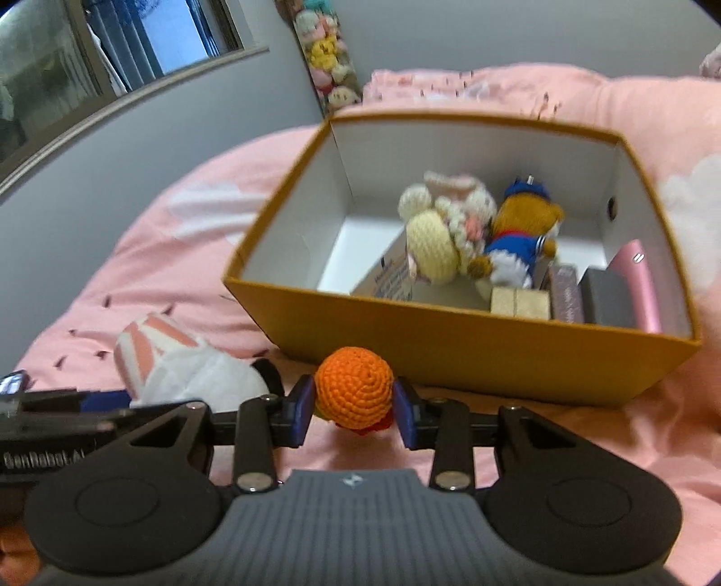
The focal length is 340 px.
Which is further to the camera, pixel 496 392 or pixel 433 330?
pixel 496 392

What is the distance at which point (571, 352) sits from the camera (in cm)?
15.0

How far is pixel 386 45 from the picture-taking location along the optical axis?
150.4 cm

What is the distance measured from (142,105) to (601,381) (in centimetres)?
145.8

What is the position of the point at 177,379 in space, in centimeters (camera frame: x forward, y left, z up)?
(14.8, 9.1, -3.9)

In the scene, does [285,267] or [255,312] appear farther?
[285,267]

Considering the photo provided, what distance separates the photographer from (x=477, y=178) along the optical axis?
311 mm

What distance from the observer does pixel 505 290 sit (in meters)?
0.218

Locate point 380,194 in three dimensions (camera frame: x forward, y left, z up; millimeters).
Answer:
(369, -24, 122)

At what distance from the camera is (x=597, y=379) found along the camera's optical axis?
0.529 feet

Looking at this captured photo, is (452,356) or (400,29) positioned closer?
(452,356)

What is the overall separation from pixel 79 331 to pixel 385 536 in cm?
30.0

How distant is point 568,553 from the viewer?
0.033 meters

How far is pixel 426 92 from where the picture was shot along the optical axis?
757 mm

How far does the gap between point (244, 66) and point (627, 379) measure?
180.1cm

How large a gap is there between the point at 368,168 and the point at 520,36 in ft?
5.528

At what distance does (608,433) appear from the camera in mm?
175
